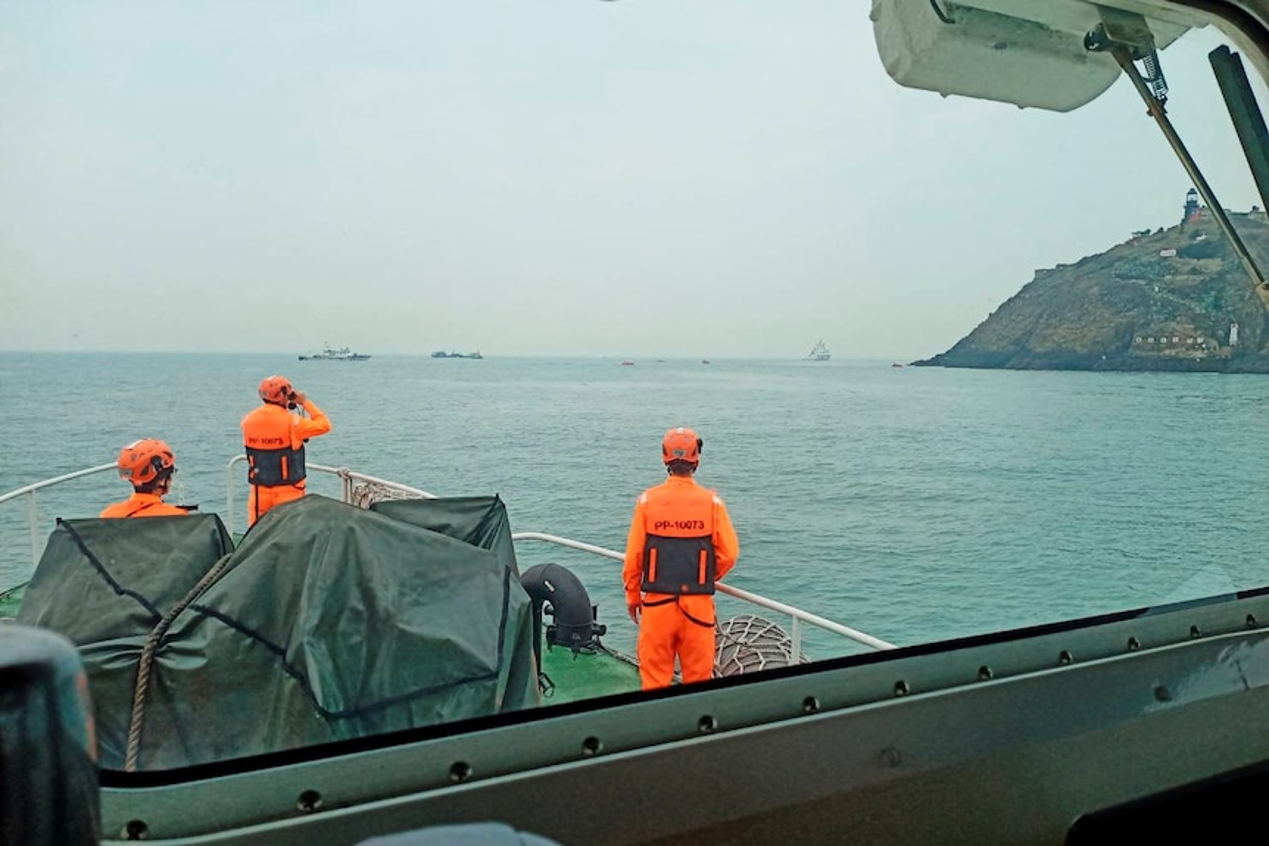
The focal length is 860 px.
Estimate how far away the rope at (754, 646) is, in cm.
344.3
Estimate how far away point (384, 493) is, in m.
4.44
